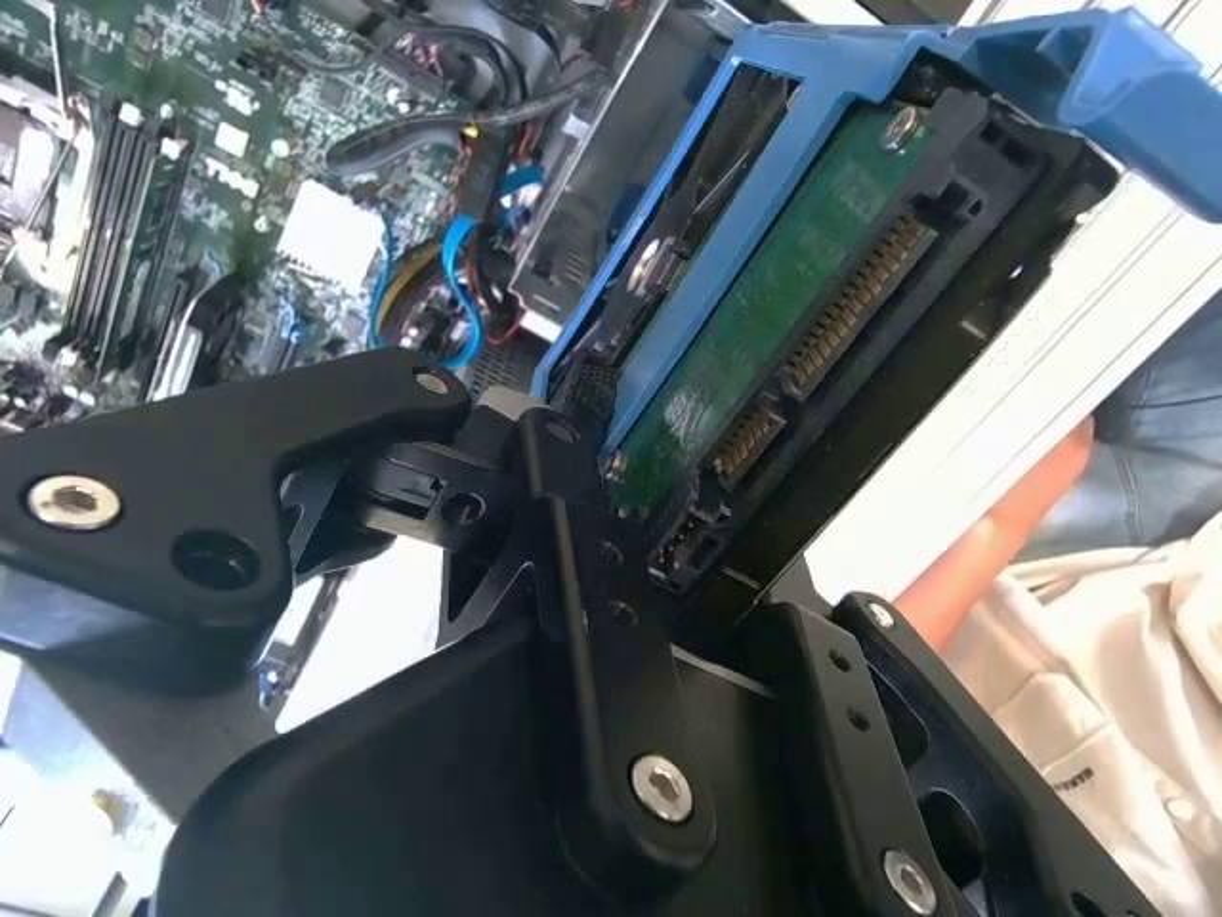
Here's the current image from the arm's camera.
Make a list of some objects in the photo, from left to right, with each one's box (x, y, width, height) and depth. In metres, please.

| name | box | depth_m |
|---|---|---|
| green motherboard | [0, 0, 454, 378] | 0.365 |
| black cable | [258, 15, 143, 60] | 0.345 |
| black cable | [327, 69, 280, 105] | 0.237 |
| black cable | [363, 0, 166, 101] | 0.358 |
| blue cable | [367, 214, 30, 134] | 0.339 |
| blue cable | [441, 216, 42, 155] | 0.296 |
| black cable | [468, 231, 36, 88] | 0.334 |
| blue cable | [498, 164, 46, 63] | 0.306 |

